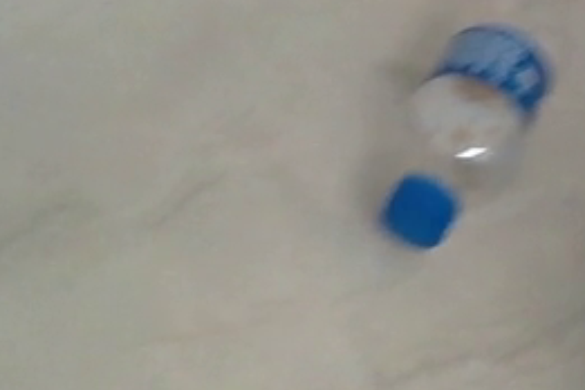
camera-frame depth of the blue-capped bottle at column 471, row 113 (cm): 41.1
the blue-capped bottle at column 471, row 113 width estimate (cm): 5.8
